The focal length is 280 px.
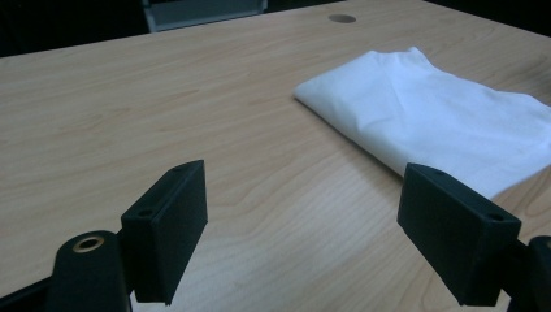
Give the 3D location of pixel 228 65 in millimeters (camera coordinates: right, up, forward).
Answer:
(-60, 114, 355)

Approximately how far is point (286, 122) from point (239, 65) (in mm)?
132

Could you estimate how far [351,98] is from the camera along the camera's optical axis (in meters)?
0.25

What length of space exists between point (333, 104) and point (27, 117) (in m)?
0.29

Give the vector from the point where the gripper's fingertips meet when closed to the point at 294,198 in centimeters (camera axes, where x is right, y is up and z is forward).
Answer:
(0.4, -2.3, 9.0)

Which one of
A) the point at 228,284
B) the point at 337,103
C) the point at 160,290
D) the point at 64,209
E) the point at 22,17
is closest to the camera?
the point at 160,290

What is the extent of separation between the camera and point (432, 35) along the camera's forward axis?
1.491 feet

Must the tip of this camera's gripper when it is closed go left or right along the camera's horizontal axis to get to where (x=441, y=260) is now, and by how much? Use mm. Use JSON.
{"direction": "right", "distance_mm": 37}

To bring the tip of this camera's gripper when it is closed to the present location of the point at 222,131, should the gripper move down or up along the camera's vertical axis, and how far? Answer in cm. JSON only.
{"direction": "up", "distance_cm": 3.0}

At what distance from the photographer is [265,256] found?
171mm

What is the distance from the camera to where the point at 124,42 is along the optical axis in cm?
40.2

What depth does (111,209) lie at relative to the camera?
0.630 ft

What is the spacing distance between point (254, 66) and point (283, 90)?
6.7 cm

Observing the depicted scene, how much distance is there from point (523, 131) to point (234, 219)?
0.25 metres

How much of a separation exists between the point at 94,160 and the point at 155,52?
210 mm

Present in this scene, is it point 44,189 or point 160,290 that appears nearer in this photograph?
point 160,290

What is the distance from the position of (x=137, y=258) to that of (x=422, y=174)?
8.4cm

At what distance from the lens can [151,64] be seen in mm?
353

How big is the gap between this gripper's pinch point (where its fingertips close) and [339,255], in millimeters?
85

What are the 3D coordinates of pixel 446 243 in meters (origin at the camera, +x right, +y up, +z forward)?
(0.047, -0.024, 0.077)

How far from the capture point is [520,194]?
21.2cm

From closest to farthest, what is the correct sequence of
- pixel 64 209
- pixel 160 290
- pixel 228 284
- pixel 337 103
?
pixel 160 290, pixel 228 284, pixel 64 209, pixel 337 103

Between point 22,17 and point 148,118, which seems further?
point 22,17

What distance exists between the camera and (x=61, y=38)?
159.1cm

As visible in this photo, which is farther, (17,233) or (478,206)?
(17,233)

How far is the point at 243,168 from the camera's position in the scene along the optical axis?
0.22 meters

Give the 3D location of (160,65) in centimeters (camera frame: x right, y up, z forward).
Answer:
(-14.4, 11.3, 35.2)
